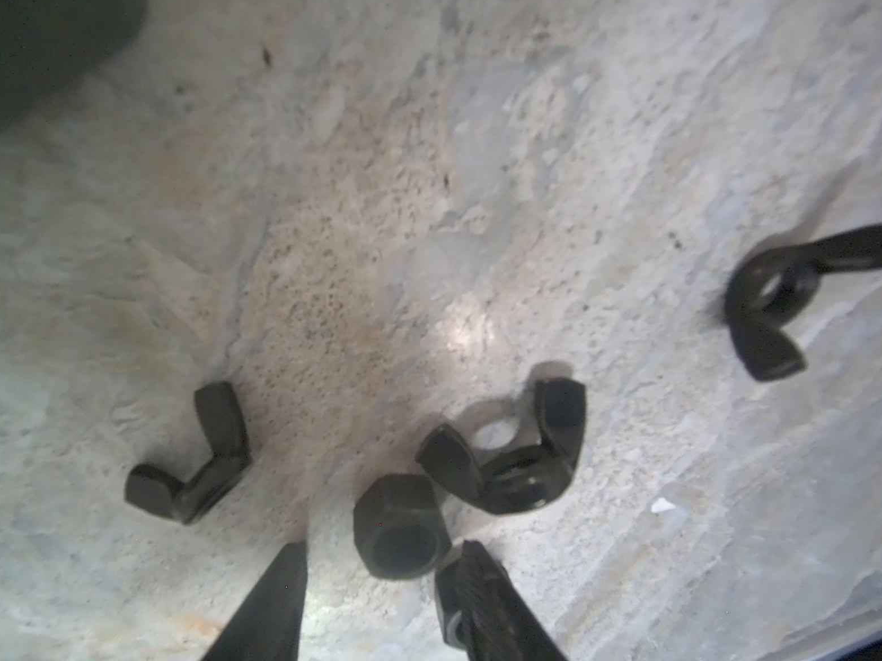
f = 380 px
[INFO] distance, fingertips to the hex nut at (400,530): 1.5 cm.
